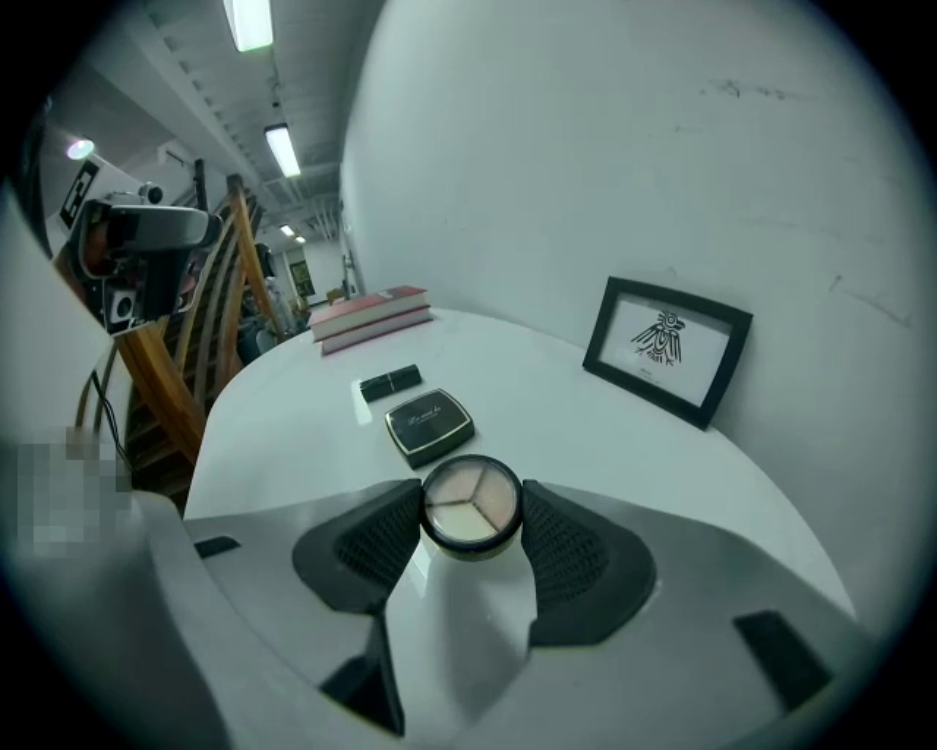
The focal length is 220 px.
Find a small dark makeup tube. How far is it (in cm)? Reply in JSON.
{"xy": [407, 375], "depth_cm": 26.4}
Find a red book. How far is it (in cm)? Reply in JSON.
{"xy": [353, 314], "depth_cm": 39.9}
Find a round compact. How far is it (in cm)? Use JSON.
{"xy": [470, 509], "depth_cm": 9.7}
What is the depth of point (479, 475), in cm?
10.4
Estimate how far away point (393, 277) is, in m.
1.13
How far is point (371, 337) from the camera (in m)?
0.44
